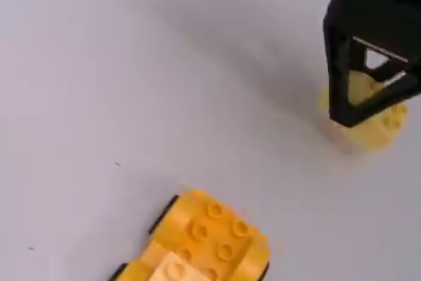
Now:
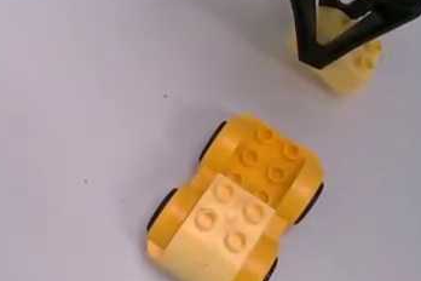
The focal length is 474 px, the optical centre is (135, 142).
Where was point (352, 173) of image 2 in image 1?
[297, 250]
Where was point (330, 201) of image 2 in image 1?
[276, 278]
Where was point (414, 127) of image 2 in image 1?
[353, 207]
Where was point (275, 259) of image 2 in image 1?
out of view
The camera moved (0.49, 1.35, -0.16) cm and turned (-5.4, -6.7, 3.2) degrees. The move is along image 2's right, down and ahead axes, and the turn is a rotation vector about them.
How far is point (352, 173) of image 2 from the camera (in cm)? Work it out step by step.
In image 1: (297, 250)
Lens distortion: small
Without the rotation = (297, 250) rotated by (5.4, 6.7, -3.2) degrees = (363, 197)
Disparity in y = 197 − 173 = 24 px
Pixels from centre = 197 − 142 = 55 px
Depth = (focal length × move down − pixels from centre × move ahead) / disparity = (474 × 1.35 − 55 × (-0.16)) / 24 = (639.9 − (-8.8)) / 24 = 648.7 / 24 = 27.0 cm
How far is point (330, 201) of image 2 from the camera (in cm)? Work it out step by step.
In image 1: (276, 278)
Lens distortion: small
Without the rotation = (276, 278) rotated by (5.4, 6.7, -3.2) degrees = (341, 226)
Disparity in y = 226 − 201 = 25 px
Pixels from centre = 226 − 142 = 84 px
Depth = (focal length × move down − pixels from centre × move ahead) / disparity = (474 × 1.35 − 84 × (-0.16)) / 25 = (639.9 − (-13.44)) / 25 = 653.34 / 25 = 26.1 cm
